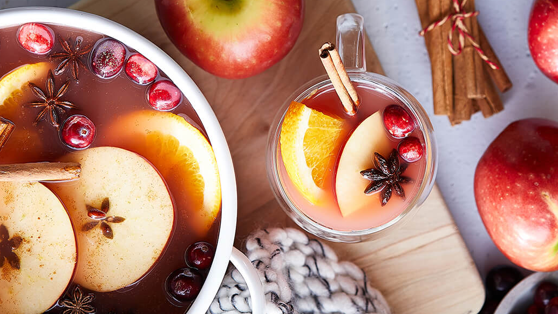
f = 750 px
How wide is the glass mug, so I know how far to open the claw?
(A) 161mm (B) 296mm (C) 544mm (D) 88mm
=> (D) 88mm
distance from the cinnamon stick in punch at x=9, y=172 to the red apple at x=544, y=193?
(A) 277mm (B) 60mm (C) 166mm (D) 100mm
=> (A) 277mm
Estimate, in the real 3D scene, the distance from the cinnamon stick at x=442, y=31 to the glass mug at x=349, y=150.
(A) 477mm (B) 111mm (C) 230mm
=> (B) 111mm
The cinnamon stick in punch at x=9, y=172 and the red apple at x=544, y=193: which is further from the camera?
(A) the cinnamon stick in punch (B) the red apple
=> (B) the red apple
